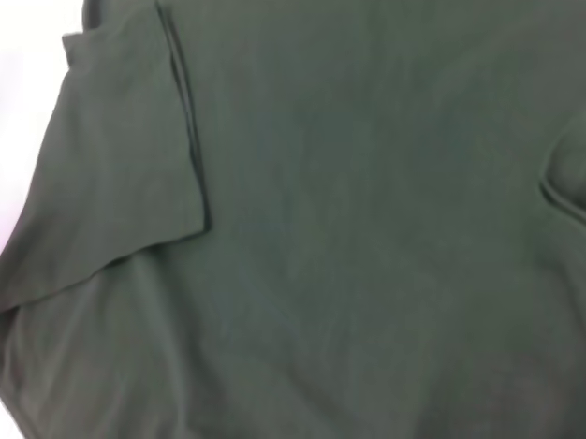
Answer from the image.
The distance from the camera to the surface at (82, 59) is 457 millimetres.
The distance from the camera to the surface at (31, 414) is 364 millimetres.
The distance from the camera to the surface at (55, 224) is 405 millimetres.
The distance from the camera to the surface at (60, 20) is 492 millimetres.
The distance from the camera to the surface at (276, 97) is 338 millimetres.
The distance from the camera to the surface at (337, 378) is 266 millimetres.
